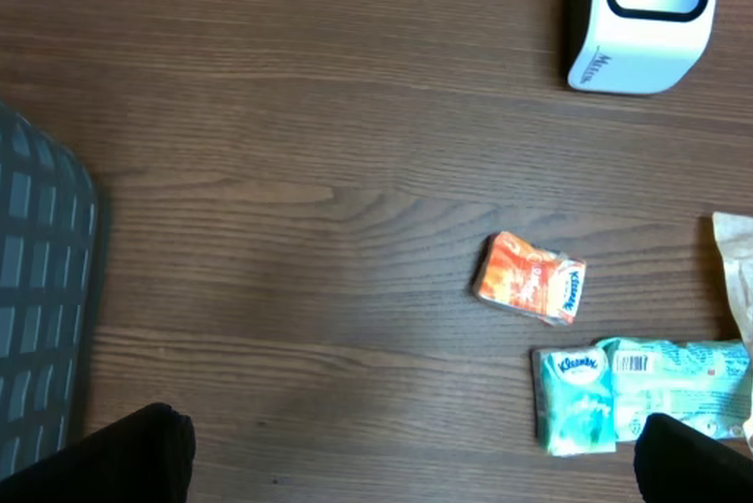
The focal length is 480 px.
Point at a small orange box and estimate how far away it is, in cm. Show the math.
Location: (531, 279)
Endpoints: (485, 262), (578, 295)
Apparent size = sqrt((578 - 485)^2 + (295 - 262)^2) = 99 px
True size ≈ 7.3 cm
Depth = focal length * true size / apparent size = 480 * 7.3 / 99 = 35.4 cm
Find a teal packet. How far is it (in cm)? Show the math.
Location: (570, 371)
Endpoints: (570, 349), (578, 454)
Apparent size = sqrt((578 - 570)^2 + (454 - 349)^2) = 105 px
True size ≈ 7.6 cm
Depth = focal length * true size / apparent size = 480 * 7.6 / 105 = 34.7 cm
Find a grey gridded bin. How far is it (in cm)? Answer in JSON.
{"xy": [16, 185], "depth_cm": 23.9}
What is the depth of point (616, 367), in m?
0.356
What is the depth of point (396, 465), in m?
0.361
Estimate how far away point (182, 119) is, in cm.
37.3
